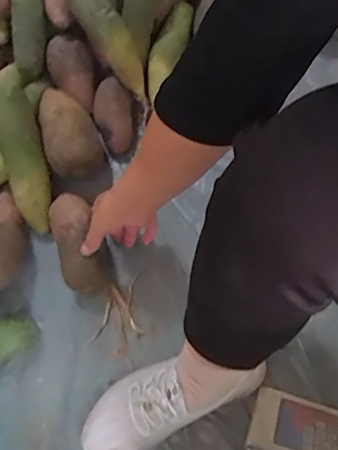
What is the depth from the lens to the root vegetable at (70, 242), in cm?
63.8
